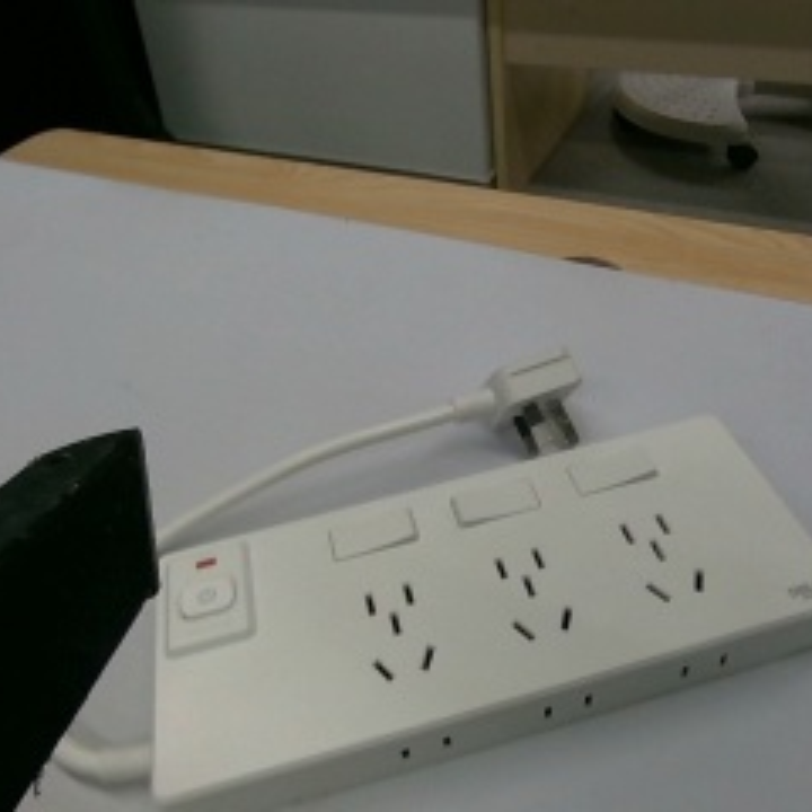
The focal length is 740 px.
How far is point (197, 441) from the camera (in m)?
0.332
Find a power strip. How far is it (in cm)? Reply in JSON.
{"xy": [394, 634], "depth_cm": 22.6}
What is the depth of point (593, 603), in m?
0.226
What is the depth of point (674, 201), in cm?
156.1
